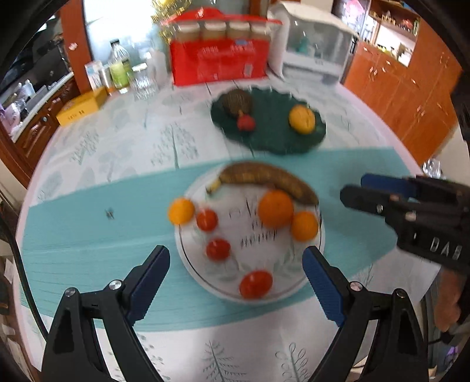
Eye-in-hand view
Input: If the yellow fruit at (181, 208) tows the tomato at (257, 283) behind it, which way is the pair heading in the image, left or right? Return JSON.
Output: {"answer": "left"}
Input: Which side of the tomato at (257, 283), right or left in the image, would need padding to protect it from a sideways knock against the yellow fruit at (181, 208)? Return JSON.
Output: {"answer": "left"}
